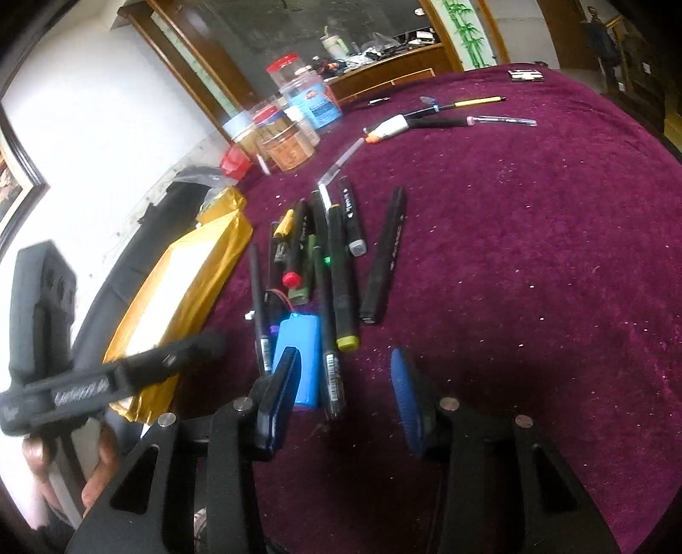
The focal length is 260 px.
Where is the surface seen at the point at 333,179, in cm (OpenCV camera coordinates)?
(-1.2, -15.3, 35.0)

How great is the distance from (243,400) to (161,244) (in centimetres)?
143.5

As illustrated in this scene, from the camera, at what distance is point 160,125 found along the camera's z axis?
1.21 metres

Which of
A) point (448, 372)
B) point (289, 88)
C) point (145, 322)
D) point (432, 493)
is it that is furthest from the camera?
point (289, 88)

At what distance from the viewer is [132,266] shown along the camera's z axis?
1014mm

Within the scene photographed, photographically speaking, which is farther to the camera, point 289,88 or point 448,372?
point 289,88

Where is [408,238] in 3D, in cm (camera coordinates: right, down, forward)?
(5.4, -4.0, 20.8)

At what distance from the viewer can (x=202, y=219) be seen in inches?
18.39

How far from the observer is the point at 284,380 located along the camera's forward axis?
96 mm

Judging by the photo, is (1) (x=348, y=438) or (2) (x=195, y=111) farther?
(2) (x=195, y=111)

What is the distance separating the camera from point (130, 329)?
1.140 feet

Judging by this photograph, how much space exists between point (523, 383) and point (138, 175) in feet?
6.14

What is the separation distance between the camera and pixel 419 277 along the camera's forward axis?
0.587 ft

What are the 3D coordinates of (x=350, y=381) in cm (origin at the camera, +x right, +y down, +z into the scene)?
(0.5, 5.8, 15.6)

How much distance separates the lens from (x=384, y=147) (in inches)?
13.68

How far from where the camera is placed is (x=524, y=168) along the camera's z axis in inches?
7.36

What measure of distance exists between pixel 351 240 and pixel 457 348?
127mm

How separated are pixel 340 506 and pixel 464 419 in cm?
9.6

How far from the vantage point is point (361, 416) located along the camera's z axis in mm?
138

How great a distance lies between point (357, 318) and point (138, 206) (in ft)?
5.49

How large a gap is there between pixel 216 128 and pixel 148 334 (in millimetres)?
1732

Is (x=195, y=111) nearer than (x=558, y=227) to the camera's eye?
No

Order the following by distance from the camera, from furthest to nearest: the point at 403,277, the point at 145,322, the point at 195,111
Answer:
the point at 195,111 → the point at 145,322 → the point at 403,277
